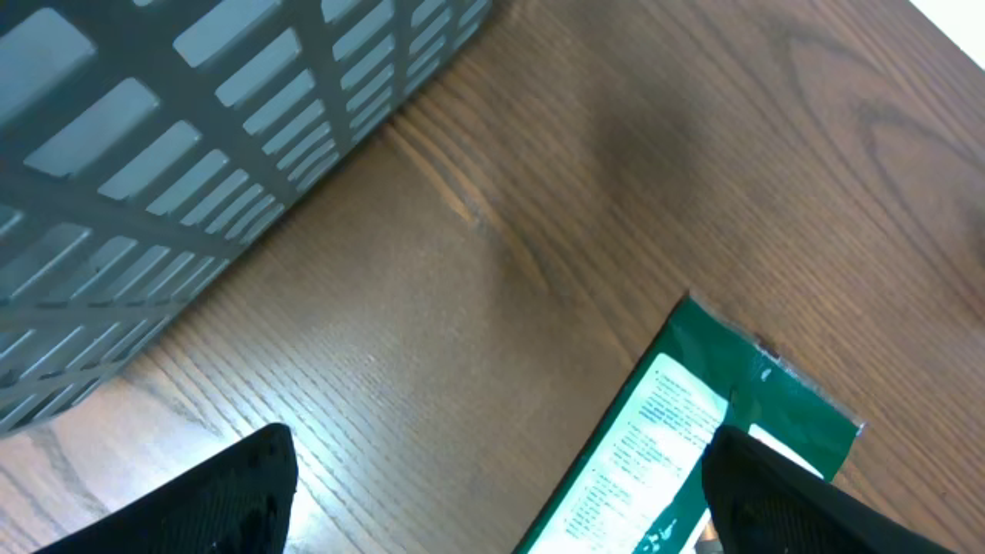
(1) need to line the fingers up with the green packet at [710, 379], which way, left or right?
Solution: right
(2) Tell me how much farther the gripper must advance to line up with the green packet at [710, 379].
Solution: 174 millimetres
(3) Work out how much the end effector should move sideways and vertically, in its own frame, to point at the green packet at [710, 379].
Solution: right 129 millimetres, then down 116 millimetres
